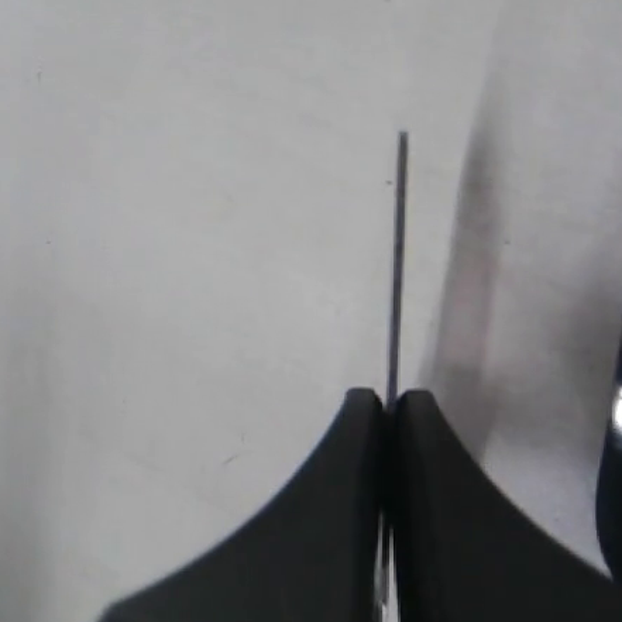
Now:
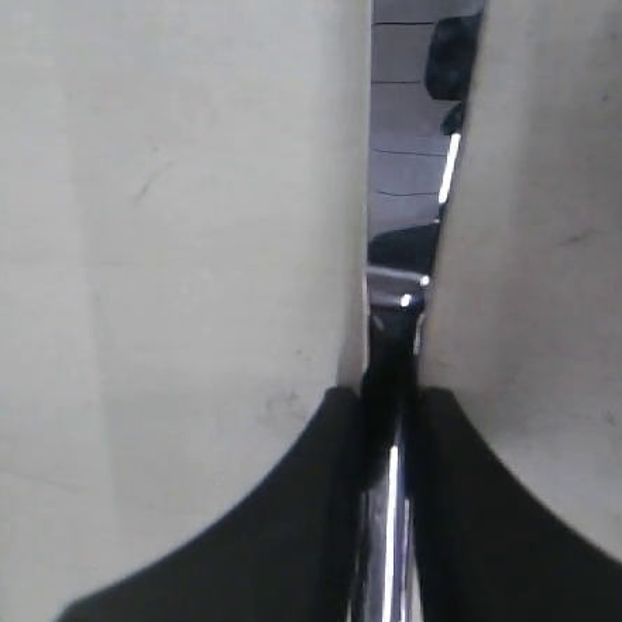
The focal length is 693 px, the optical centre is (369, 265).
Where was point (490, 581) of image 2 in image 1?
on the gripper
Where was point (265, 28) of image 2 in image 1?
[325, 399]
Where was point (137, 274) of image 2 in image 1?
[208, 508]
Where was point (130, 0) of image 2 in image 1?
[249, 344]
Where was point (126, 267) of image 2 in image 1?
[202, 500]
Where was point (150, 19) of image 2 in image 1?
[257, 359]
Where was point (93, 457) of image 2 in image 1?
hidden
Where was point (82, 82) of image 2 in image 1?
[208, 376]
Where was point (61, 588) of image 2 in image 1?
out of view
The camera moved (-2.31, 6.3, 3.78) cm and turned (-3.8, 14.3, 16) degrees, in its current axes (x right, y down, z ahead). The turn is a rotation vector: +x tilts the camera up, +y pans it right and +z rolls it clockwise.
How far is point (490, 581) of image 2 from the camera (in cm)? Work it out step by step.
Same point in image 1: it moves with the camera, so can't triangulate
Estimated depth ≈ 6.4 cm
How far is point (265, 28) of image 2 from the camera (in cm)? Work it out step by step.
Same point in image 1: (325, 399)
Lens distortion: small
With the camera's turn undone = (325, 399) rotated by (3.8, -14.3, -16) degrees = (183, 388)
Shift in y = 388 − 28 = 360 px
Pixels from centre = 388 − 265 = 123 px
Depth = (focal length × move down − pixels from centre × move ahead) ÷ shift = (693 × 6.3 − 123 × 3.78) ÷ 360 = (4365.9 − 464.94) ÷ 360 = 3900.96 ÷ 360 = 10.8 cm
